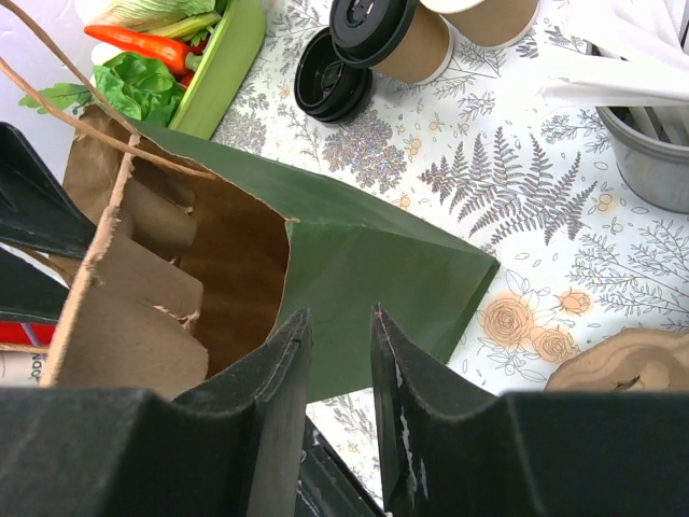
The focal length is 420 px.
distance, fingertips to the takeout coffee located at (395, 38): 11.0 inches
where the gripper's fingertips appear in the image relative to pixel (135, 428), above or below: above
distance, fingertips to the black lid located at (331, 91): 13.3 inches
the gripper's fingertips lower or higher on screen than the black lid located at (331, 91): lower
